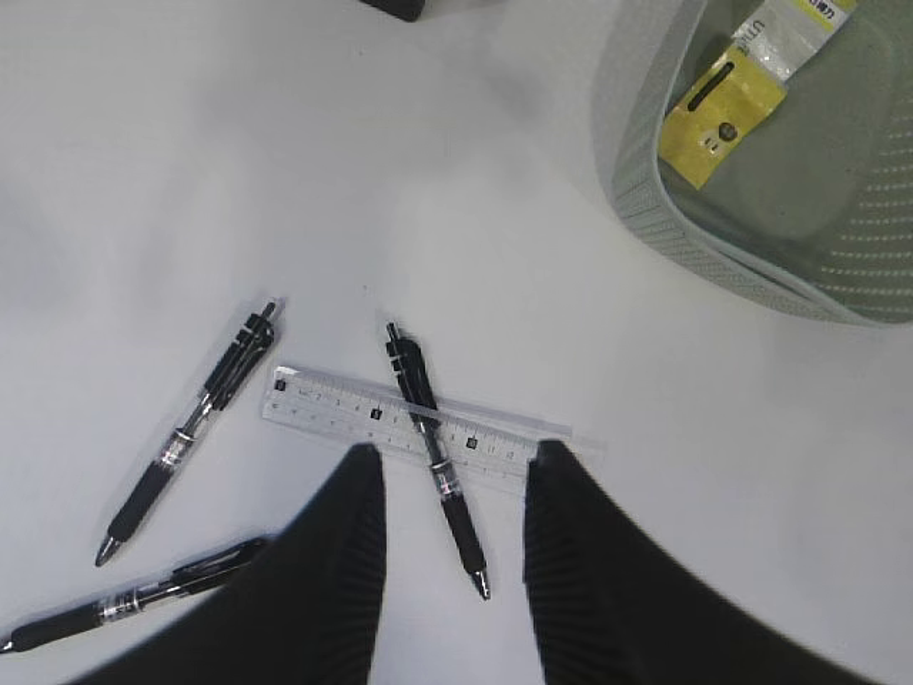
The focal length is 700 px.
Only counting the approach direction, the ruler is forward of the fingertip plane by 7.8 in.
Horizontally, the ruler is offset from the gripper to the right.
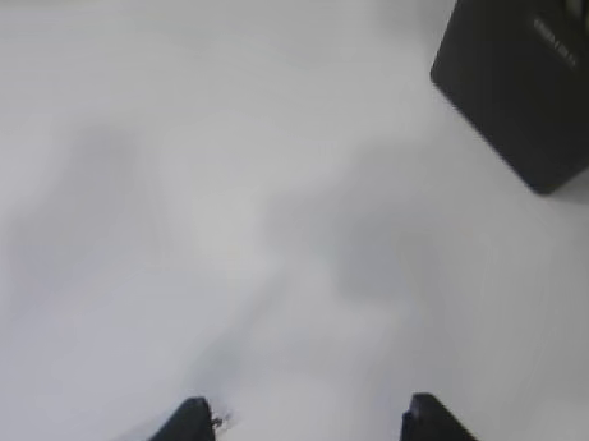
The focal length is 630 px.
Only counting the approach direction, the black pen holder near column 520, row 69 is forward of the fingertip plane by 4.7 in.
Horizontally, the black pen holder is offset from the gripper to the right.
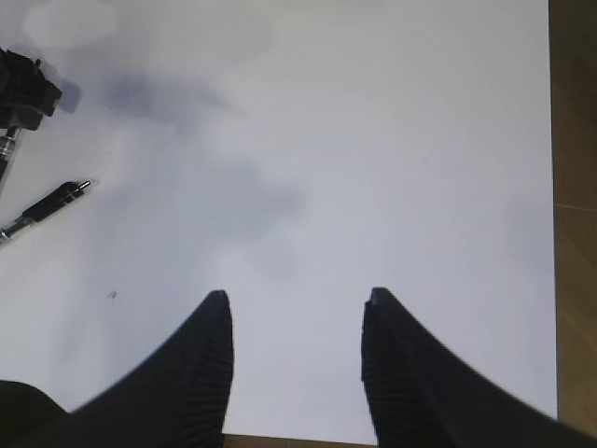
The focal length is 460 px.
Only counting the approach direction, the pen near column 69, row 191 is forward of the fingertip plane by 10.1 in.
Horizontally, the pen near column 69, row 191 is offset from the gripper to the left.
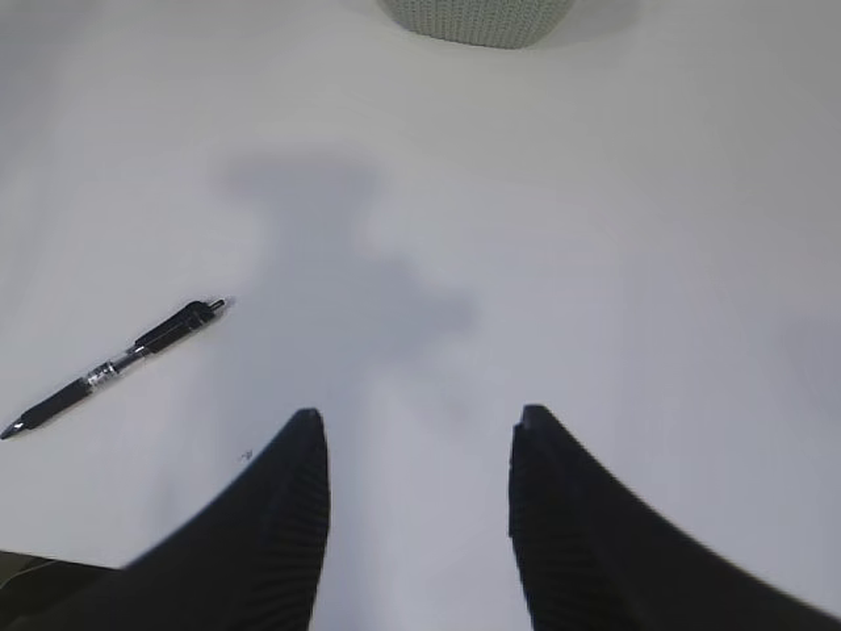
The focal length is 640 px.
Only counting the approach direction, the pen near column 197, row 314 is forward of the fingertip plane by 10.5 in.
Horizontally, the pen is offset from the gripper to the left.
